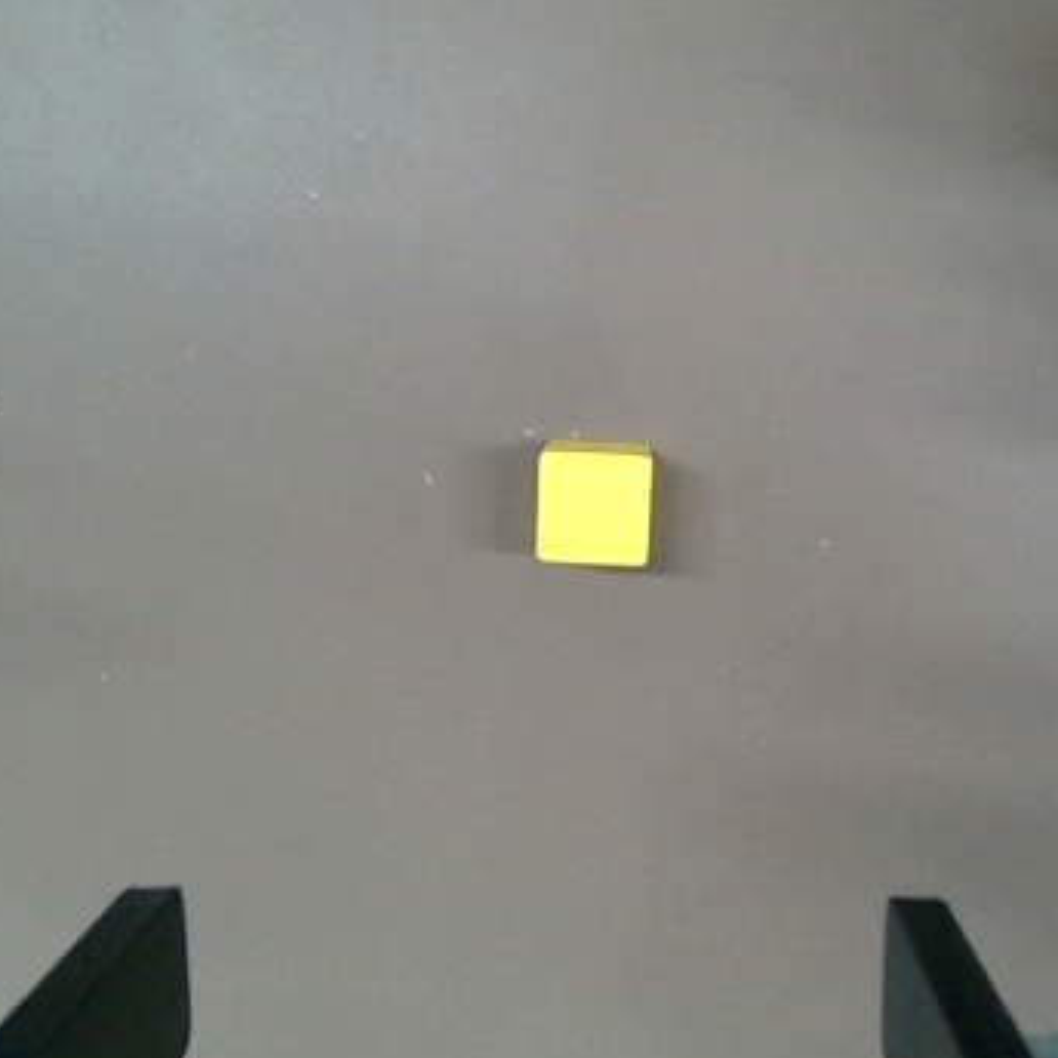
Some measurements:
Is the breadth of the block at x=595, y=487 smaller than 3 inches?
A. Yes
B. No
A.
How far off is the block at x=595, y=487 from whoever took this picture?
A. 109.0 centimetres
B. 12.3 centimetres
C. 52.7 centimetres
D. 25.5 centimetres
C.
